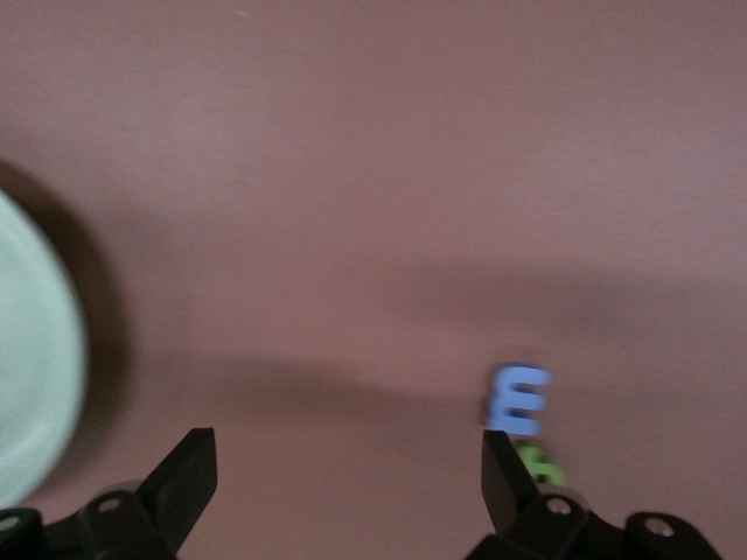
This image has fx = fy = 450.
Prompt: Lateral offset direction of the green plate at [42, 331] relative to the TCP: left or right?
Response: Left

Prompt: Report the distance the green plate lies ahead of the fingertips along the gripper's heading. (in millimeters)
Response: 66mm

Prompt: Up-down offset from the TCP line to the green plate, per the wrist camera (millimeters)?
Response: Up by 33mm

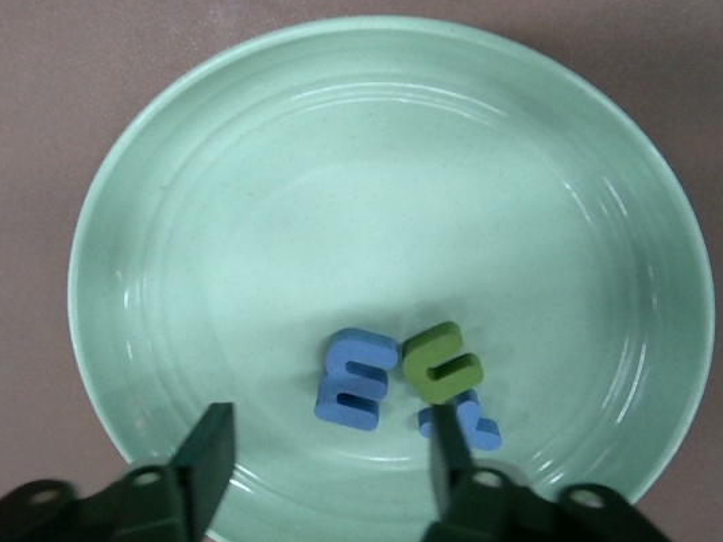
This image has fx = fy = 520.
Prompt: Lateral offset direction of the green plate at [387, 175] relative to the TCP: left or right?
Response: Right

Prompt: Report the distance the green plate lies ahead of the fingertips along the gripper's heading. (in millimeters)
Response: 12mm

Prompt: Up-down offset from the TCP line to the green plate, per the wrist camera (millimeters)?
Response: Up by 85mm

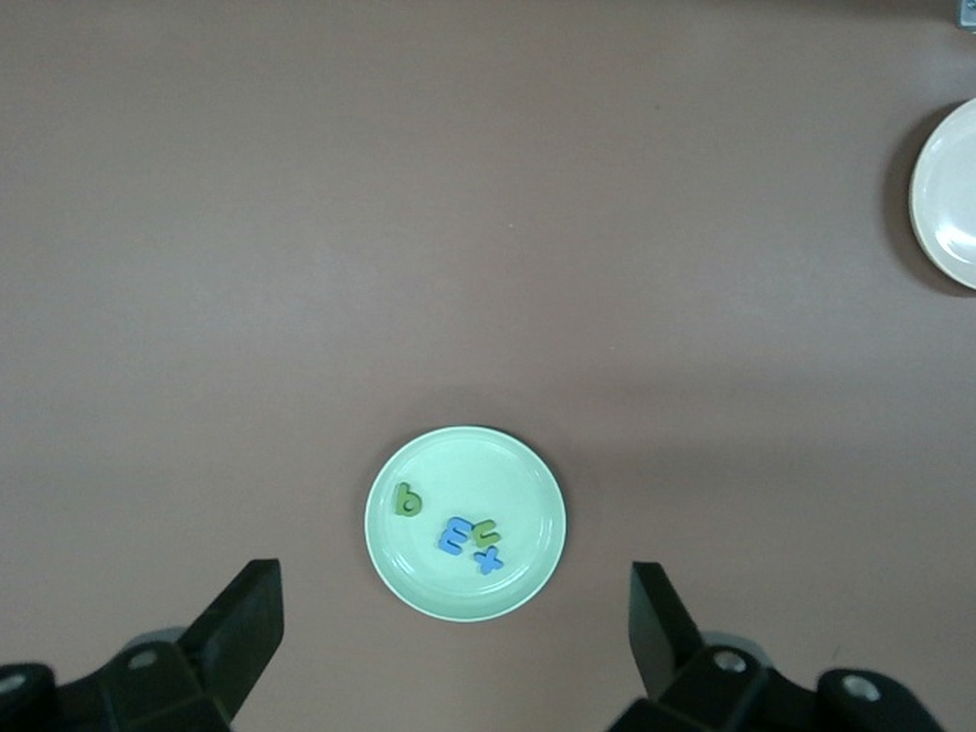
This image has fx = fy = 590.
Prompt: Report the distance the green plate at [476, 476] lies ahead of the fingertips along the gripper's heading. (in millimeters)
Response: 437mm

